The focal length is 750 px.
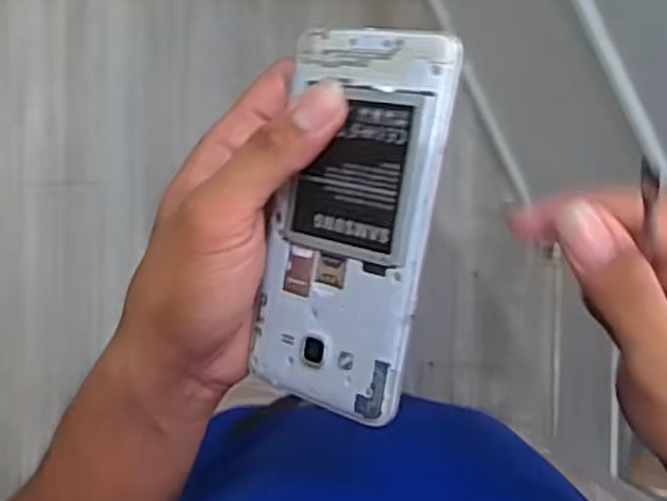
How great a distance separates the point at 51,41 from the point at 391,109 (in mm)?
1310

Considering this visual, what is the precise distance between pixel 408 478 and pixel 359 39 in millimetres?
208

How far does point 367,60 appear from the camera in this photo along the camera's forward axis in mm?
279

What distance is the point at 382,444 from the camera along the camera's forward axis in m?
0.40

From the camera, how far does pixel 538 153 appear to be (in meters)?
1.38

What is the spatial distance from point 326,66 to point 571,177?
1.15 m

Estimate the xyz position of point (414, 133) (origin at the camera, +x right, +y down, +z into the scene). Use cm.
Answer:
(2.8, -4.1, 26.6)

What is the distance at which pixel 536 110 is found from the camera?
1.36 metres

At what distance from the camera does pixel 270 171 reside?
0.894 feet

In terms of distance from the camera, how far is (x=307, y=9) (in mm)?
1436

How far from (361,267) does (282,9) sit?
1.25 meters

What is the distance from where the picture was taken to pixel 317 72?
0.958ft

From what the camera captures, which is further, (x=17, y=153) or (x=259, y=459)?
(x=17, y=153)

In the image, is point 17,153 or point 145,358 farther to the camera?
point 17,153

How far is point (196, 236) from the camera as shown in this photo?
269 mm

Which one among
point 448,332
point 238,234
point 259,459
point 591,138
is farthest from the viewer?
point 448,332

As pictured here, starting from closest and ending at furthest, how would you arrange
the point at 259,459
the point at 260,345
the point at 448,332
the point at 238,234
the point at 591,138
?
the point at 238,234, the point at 260,345, the point at 259,459, the point at 591,138, the point at 448,332

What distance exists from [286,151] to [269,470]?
192mm

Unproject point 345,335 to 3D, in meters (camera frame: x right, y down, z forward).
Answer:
(0.004, 0.032, 0.284)

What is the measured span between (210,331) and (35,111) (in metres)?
1.27

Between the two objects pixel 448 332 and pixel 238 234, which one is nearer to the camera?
pixel 238 234

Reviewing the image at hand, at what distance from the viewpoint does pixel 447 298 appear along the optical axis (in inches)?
56.80

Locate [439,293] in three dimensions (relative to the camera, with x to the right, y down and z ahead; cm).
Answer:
(20.2, 8.3, 144.8)
